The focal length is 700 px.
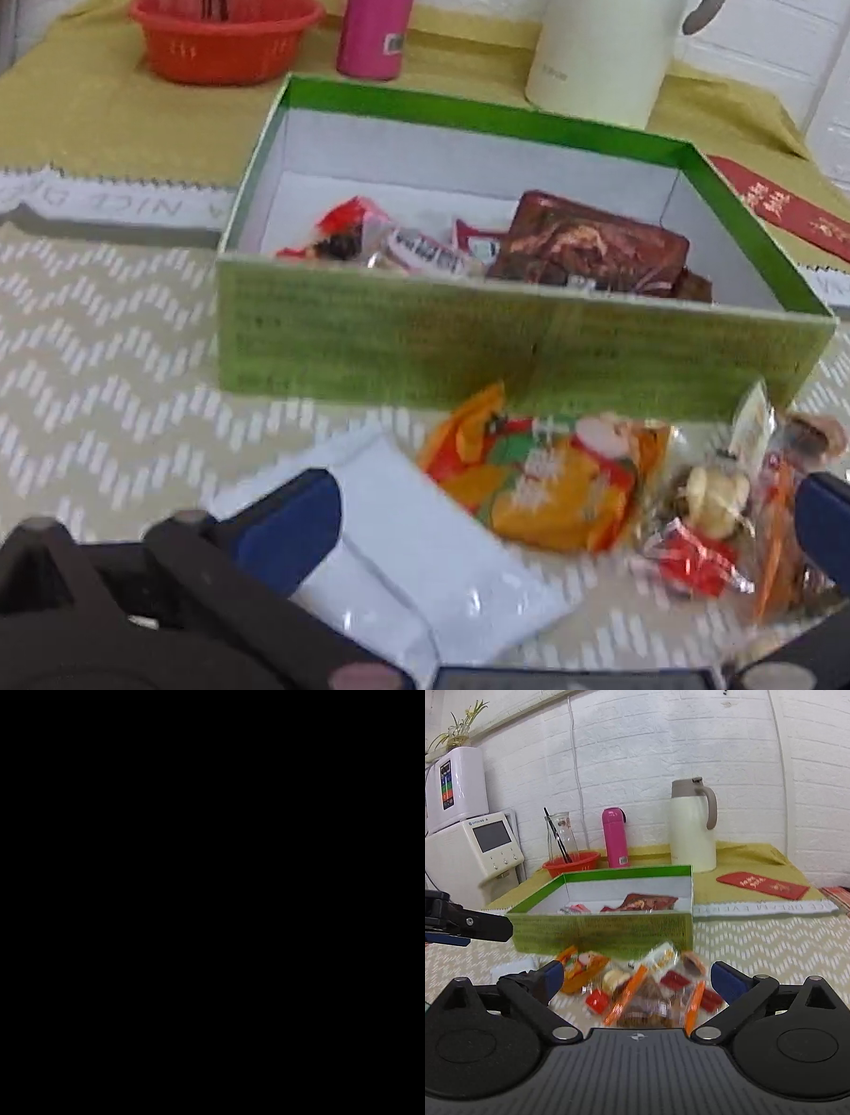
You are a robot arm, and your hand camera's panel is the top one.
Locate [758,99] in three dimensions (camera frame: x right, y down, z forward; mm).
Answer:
(384, -292, 725)

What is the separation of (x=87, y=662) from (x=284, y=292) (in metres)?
0.209

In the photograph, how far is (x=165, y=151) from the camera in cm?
45.8

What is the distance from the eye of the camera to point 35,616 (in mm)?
69

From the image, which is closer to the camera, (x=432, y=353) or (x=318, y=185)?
(x=432, y=353)

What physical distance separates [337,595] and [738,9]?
0.756m

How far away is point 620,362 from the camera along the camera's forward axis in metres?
0.297

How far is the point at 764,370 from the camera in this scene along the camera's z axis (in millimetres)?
308

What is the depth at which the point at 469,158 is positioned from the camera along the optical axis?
454 mm

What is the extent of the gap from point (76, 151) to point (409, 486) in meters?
0.360

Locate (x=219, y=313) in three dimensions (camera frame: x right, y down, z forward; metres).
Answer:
(-0.082, -0.012, 0.270)

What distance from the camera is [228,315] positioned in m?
0.270

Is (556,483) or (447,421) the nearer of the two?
(556,483)

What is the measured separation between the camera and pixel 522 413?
31.3 centimetres

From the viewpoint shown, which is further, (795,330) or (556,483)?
(795,330)

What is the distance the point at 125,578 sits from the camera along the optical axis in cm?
9.0

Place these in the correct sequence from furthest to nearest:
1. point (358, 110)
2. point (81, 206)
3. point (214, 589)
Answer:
point (358, 110) > point (81, 206) > point (214, 589)

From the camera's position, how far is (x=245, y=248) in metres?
0.319

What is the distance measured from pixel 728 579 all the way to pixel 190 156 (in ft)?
1.361

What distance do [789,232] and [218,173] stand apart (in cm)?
45.9

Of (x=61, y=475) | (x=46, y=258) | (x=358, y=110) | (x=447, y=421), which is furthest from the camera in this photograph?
(x=358, y=110)

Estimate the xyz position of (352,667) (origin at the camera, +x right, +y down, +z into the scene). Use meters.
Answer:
(-0.009, 0.033, 0.067)

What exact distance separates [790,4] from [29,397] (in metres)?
0.828
